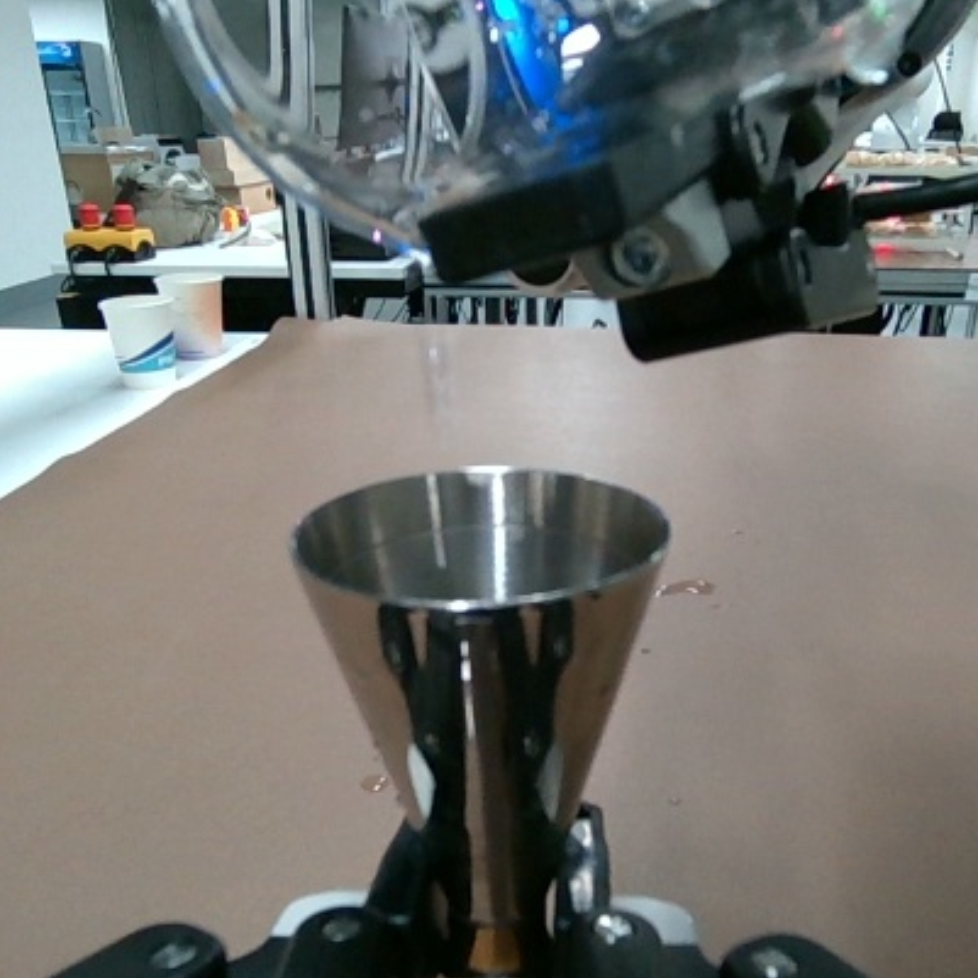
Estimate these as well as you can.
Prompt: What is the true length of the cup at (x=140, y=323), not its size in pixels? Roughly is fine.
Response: My estimate is 4 inches.

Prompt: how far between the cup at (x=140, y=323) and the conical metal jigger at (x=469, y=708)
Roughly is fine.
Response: Close to 38 inches.

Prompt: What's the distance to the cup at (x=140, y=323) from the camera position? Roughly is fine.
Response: Roughly 37 inches.

